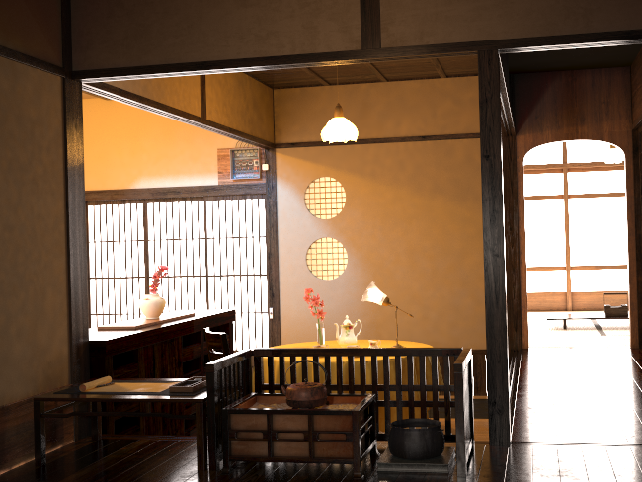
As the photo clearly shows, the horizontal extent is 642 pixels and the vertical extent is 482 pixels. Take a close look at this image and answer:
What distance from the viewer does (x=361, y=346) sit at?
667 centimetres

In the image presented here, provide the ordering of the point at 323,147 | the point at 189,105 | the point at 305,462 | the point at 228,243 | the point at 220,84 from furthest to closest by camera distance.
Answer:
the point at 228,243 > the point at 323,147 > the point at 220,84 > the point at 189,105 > the point at 305,462

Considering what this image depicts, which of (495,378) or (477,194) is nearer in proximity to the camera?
(495,378)

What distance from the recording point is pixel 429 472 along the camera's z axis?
394 centimetres

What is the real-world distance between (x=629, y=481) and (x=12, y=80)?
3.45 meters

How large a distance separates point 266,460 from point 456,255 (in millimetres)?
4654

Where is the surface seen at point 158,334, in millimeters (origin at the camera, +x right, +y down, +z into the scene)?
(-1049, 603, 5713)

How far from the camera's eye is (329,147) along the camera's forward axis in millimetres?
8592

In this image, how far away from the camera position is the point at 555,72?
26.5ft

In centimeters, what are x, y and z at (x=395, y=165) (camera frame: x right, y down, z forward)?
(72, -73, 844)

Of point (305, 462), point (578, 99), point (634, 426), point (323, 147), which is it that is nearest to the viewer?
point (305, 462)

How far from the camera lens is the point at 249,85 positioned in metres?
8.01

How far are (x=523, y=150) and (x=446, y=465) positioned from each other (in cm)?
481

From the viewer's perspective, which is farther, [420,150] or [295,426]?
[420,150]

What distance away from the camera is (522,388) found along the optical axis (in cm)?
602

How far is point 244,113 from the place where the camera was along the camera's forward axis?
7.86 metres

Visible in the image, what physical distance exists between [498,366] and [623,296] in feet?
27.0

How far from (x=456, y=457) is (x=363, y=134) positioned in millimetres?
5077

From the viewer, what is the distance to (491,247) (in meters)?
4.40

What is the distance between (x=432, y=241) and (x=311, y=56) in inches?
158

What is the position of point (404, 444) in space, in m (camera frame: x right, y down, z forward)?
(0.38, 0.93, 4.00)

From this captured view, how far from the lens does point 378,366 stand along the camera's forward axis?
5876 mm

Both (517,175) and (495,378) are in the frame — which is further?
(517,175)
